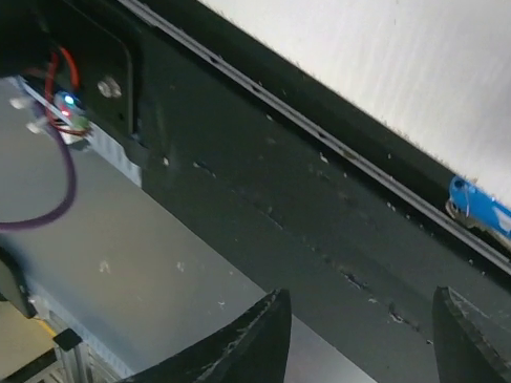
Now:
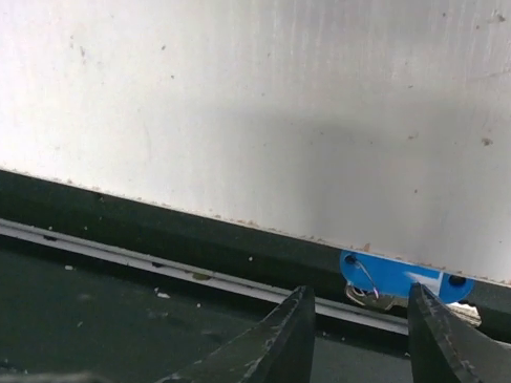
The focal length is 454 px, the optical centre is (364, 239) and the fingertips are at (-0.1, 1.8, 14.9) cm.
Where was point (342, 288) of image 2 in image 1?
[444, 200]
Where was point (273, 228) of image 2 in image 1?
[417, 143]
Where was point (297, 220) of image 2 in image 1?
[435, 145]
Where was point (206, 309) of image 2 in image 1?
[349, 179]
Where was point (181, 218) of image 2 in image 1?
[351, 110]
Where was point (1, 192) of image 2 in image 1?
[236, 46]
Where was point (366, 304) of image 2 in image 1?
[456, 218]
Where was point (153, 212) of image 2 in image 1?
[334, 99]
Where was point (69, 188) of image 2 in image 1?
[286, 62]
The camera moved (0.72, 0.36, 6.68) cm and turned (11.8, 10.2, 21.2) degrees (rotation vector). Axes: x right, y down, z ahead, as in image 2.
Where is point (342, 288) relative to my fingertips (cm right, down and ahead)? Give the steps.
Match in image 1: (444, 200)
Lens distortion: small
Without the rotation = (444, 200) rotated by (-11.8, -10.2, -21.2) degrees = (362, 281)
Shift in x = 362 - 342 = 20 px
Pixels from centre = 362 - 364 = -2 px
Depth = (focal length × move right - pixels from centre × move ahead) / shift = (454 × 0.72 - (-2) × 6.68) / 20 = (326.88 - (-13.36)) / 20 = 340.24 / 20 = 17.0 cm
Right of the camera = (x - centre x) × depth / focal length = (342 - 364) × 17.0 / 454 = -0.8 cm
Down from the camera = (y - centre y) × depth / focal length = (288 - 239) × 17.0 / 454 = 1.8 cm
Offset = (right, down, depth) - fingertips = (-0.8, 1.8, 17.0) - (-0.1, 1.8, 14.9) = (-0.7, 0.0, 2.1) cm
Between the fingers? maybe
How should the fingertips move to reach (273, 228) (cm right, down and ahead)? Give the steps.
Match in image 1: (417, 143)
Lens distortion: small
Without the rotation = (417, 143) rotated by (-11.8, -10.2, -21.2) degrees = (317, 238)
Shift in x = 317 - 273 = 44 px
Pixels from centre = 317 - 364 = -47 px
Depth = (focal length × move right - pixels from centre × move ahead) / shift = (454 × 0.72 - (-47) × 6.68) / 44 = (326.88 - (-313.96)) / 44 = 640.84 / 44 = 14.6 cm
Right of the camera = (x - centre x) × depth / focal length = (273 - 364) × 14.6 / 454 = -2.9 cm
Down from the camera = (y - centre y) × depth / focal length = (228 - 239) × 14.6 / 454 = -0.4 cm
Offset = (right, down, depth) - fingertips = (-2.9, -0.4, 14.6) - (-0.1, 1.8, 14.9) = (-2.8, -2.2, -0.3) cm
Between the fingers? maybe
